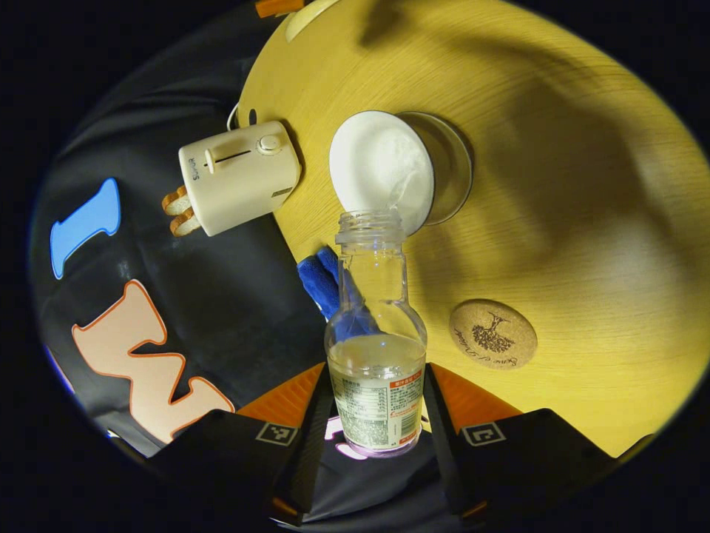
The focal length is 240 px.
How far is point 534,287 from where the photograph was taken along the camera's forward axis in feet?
0.408

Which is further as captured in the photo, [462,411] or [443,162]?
[443,162]

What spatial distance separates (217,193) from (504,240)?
0.974 feet

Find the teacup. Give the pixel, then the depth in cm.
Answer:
[384,168], 13.8 cm

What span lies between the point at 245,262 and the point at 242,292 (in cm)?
7.2

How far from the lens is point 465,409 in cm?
7.8

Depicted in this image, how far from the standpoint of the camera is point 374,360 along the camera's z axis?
10.3 cm

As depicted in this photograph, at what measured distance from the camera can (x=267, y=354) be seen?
0.449 m

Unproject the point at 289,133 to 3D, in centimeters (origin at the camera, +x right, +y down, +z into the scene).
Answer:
(-10.2, -22.1, 28.9)

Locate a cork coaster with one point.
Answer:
[492, 334]

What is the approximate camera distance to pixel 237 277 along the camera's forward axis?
17.85 inches

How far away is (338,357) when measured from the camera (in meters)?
0.110

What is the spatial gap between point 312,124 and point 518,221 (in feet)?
0.826

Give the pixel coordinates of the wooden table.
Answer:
(573,169)

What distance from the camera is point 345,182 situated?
0.153 metres

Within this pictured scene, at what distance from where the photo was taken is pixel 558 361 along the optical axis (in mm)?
119

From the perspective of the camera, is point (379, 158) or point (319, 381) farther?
point (379, 158)

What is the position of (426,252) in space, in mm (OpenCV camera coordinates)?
(61, -14, 195)

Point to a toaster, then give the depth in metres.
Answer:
[237,177], 0.245 metres

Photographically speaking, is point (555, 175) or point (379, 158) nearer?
point (555, 175)

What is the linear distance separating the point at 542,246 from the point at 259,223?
52.9cm
